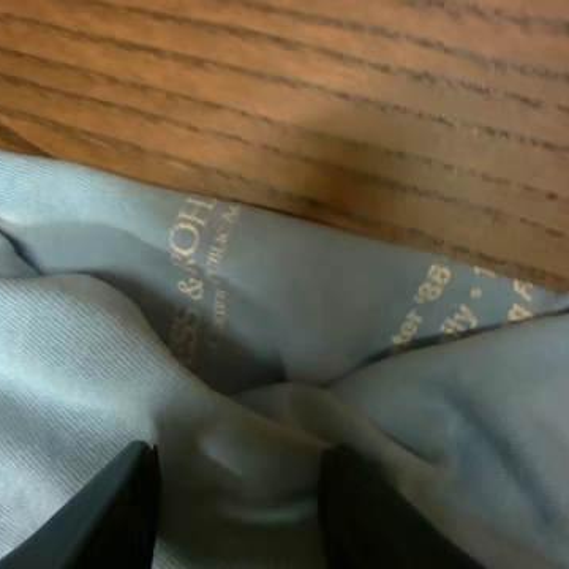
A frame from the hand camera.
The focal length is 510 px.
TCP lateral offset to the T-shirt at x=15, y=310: 0.046 m left
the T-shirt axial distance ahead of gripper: 0.023 m
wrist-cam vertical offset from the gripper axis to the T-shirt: 0.021 m up
